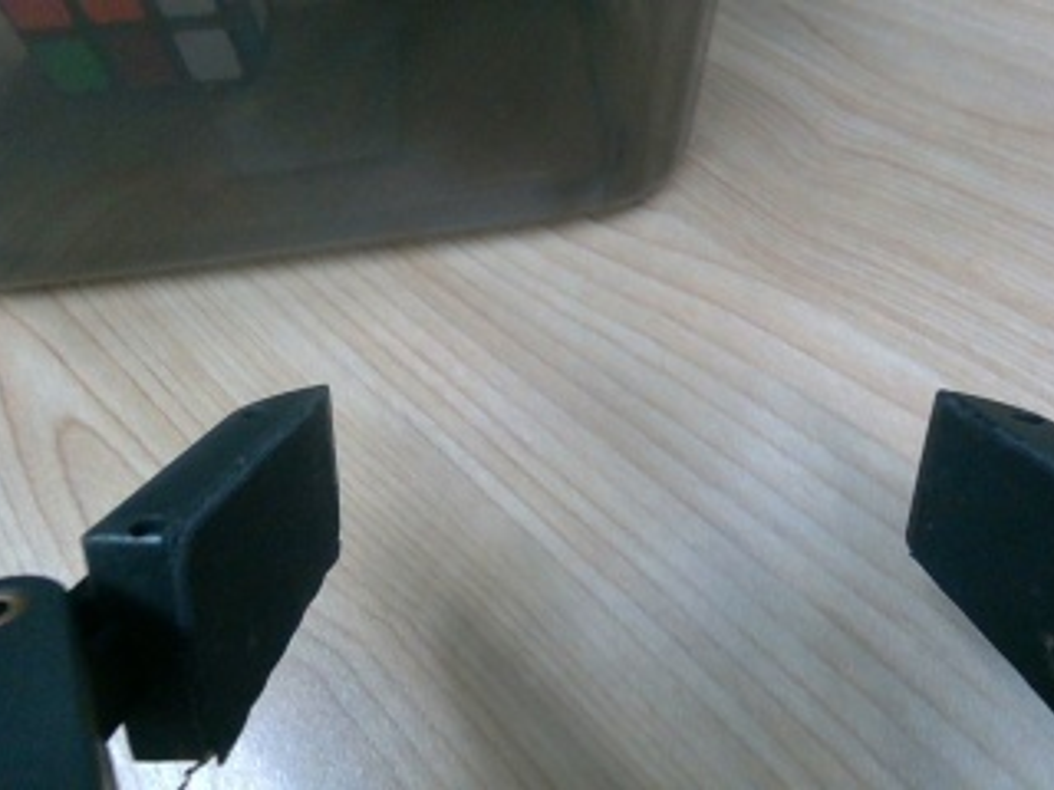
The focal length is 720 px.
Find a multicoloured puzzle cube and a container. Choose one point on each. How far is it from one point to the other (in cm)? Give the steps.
Multicoloured puzzle cube: pixel (103, 44), depth ≈ 12.1 cm
Container: pixel (103, 139), depth ≈ 13.6 cm
Offset in the image plane ≈ 1.4 cm
Depth offset = 13.6 − 12.1 = 1.5 cm
Straight-line distance = √(offset in the image plane² + depth offset²) = √(1.4² + 1.5²) = 2.1 cm
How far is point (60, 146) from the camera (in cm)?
13.6
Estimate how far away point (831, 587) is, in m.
0.120
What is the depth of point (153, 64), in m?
0.125
